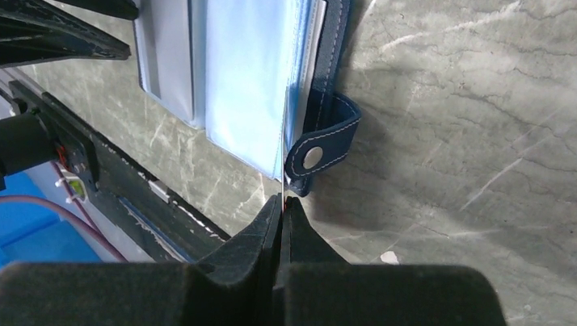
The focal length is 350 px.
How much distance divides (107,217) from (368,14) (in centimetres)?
42.2

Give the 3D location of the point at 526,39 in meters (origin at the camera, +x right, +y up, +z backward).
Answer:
(0.072, 0.038, -0.103)

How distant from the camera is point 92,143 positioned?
1.241ft

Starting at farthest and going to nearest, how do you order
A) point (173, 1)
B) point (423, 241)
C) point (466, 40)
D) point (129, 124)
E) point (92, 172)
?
point (92, 172), point (129, 124), point (173, 1), point (423, 241), point (466, 40)

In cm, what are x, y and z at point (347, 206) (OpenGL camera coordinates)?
(3.0, -2.2, -17.8)

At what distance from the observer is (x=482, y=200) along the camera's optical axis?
13.2cm

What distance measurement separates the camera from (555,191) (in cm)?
11.4

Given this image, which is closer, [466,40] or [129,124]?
[466,40]

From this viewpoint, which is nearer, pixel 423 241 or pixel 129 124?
pixel 423 241

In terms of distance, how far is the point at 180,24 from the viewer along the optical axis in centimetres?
18.5

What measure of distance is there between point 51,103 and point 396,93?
1.383 feet

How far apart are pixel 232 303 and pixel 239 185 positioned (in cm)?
18.9

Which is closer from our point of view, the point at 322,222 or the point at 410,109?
the point at 410,109

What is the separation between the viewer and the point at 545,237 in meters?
0.122

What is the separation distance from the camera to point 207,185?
262mm

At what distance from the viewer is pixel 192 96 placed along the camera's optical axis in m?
0.203

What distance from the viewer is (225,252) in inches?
3.43

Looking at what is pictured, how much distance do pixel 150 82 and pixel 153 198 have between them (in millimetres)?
135

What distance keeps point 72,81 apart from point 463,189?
36.8 cm

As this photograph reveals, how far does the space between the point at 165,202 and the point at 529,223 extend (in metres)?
0.281

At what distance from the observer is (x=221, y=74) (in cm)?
18.1

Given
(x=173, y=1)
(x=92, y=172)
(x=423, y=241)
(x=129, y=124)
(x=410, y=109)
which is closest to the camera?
(x=410, y=109)

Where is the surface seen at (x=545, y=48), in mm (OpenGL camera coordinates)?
(77, 34, -101)
